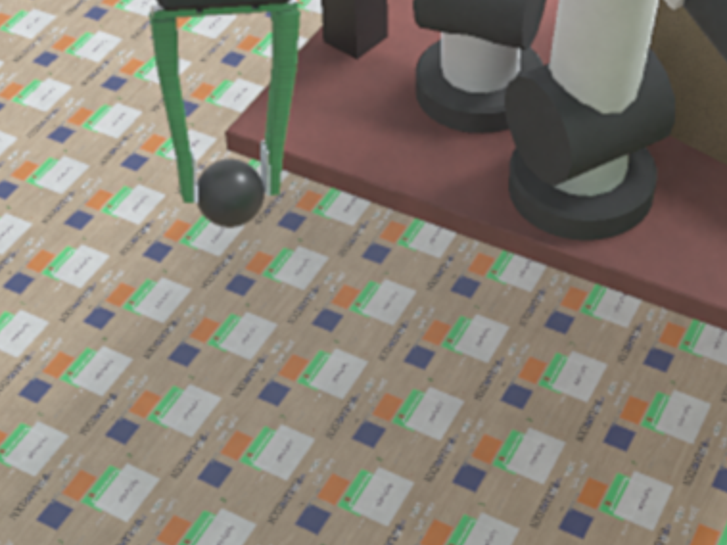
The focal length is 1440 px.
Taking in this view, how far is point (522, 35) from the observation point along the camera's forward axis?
1.382 metres

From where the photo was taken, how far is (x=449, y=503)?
7.044 feet

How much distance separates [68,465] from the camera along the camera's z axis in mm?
2213

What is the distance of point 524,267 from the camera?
2.461 metres

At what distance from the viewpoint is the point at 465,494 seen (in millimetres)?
2158

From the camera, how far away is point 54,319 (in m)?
2.412

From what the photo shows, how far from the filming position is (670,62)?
140.7cm

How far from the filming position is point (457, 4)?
1.383m

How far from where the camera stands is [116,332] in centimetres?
238.9
